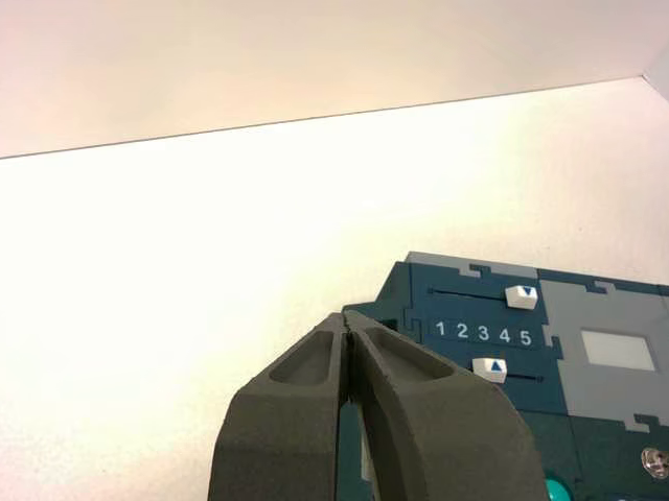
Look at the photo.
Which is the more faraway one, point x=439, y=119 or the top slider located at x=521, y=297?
Point x=439, y=119

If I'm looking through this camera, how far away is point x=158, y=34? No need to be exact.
About 376 millimeters

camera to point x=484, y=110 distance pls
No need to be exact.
About 582 millimeters

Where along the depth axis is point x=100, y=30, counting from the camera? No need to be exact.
About 356 millimeters

